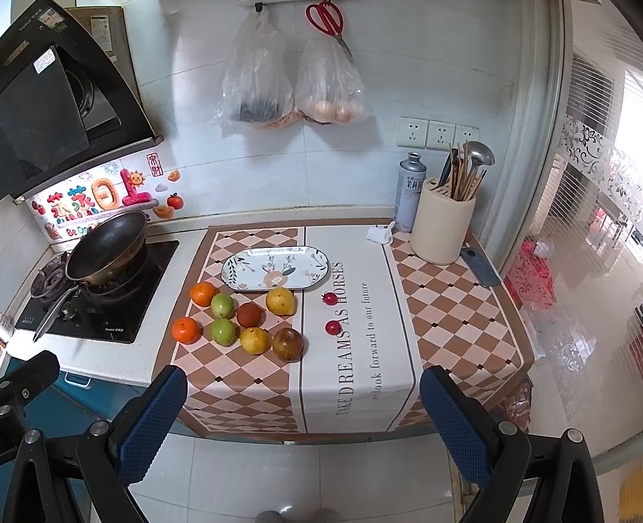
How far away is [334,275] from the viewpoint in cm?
71.5

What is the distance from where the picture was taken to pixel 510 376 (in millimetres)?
518

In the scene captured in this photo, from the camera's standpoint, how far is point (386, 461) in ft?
3.186

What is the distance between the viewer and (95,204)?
2.582ft

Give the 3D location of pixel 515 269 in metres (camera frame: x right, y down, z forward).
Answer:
(0.633, 0.011, 0.753)

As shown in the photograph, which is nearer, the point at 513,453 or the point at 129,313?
the point at 513,453

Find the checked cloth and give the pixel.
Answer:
(242,378)

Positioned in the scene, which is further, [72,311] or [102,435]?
[72,311]

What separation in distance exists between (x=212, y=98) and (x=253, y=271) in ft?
1.620

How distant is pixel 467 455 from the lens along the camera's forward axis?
63 millimetres

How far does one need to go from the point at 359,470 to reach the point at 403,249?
92.9 cm

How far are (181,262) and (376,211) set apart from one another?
0.633 m

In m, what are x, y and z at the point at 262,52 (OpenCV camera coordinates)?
(-0.120, -0.469, 0.486)

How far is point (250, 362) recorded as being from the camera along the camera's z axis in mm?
532

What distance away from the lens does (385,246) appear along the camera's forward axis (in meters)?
0.801

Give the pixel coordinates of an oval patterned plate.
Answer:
(242, 269)

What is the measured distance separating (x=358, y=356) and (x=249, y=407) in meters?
0.258

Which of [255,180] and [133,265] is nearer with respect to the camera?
[133,265]

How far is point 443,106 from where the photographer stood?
2.146 ft
